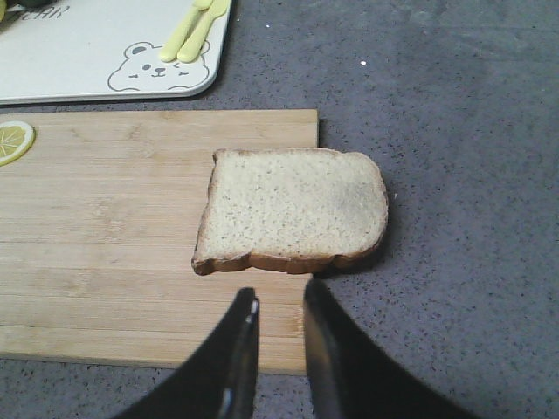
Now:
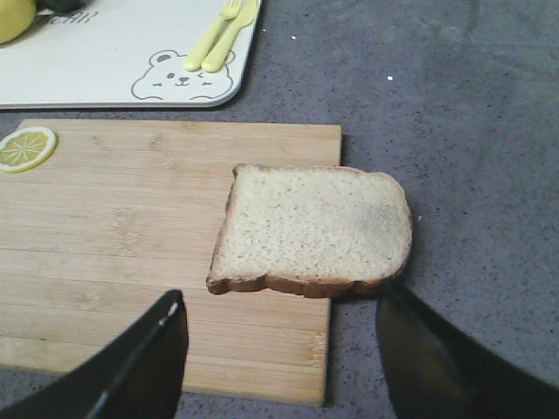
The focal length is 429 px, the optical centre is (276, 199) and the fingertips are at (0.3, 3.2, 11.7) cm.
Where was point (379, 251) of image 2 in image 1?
[357, 226]
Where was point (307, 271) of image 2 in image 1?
[289, 248]
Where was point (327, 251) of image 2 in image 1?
[308, 229]
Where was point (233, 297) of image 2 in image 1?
[219, 277]
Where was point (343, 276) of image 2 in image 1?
[324, 251]
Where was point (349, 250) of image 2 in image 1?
[329, 226]
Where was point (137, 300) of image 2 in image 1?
[124, 284]
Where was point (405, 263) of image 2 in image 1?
[382, 236]
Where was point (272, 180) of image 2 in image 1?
[251, 163]
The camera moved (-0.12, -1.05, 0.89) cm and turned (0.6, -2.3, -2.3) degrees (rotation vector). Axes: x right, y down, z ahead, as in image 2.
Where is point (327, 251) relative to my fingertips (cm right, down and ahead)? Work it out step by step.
Match in image 1: (308, 229)
Lens distortion: small
With the camera's turn undone = (308, 229) rotated by (-0.6, 2.3, 2.3) degrees = (324, 235)
Shift in y = 235 - 251 = -16 px
Pixels from centre = 235 - 199 = 36 px
Depth = (focal length * move down - pixels from centre * move ahead) / shift = (429 * (-1.05) - 36 * 0.89) / (-16) = (-450.45 - 32.04) / (-16) = -482.49 / (-16) = 30.2 cm
Right of the camera = (x - centre x) * depth / focal length = (327 - 276) * 30.2 / 429 = 3.6 cm
Down from the camera = (y - centre y) * depth / focal length = (251 - 199) * 30.2 / 429 = 3.7 cm
From the fingertips = (right, down, depth) - fingertips = (3.6, 3.7, 30.2) - (0.3, 3.2, 11.7) = (3.3, 0.5, 18.5) cm
Would the fingertips close on that exact spot? no
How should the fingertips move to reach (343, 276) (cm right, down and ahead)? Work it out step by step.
Match in image 1: (324, 251)
Lens distortion: small
With the camera's turn undone = (324, 251) rotated by (-0.6, 2.3, 2.3) degrees = (339, 258)
Shift in y = 258 - 276 = -18 px
Pixels from centre = 258 - 199 = 59 px
Depth = (focal length * move down - pixels from centre * move ahead) / shift = (429 * (-1.05) - 59 * 0.89) / (-18) = (-450.45 - 52.51) / (-18) = -502.96 / (-18) = 27.9 cm
Right of the camera = (x - centre x) * depth / focal length = (343 - 276) * 27.9 / 429 = 4.4 cm
Down from the camera = (y - centre y) * depth / focal length = (276 - 199) * 27.9 / 429 = 5.0 cm
From the fingertips = (right, down, depth) - fingertips = (4.4, 5.0, 27.9) - (0.3, 3.2, 11.7) = (4.1, 1.8, 16.2) cm
Would the fingertips close on that exact spot? no
